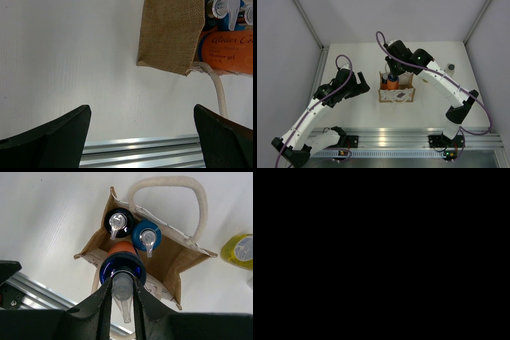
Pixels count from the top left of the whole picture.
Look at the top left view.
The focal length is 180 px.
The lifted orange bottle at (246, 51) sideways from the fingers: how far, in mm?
120 mm right
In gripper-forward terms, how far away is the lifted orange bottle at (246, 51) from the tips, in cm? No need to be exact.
8 cm
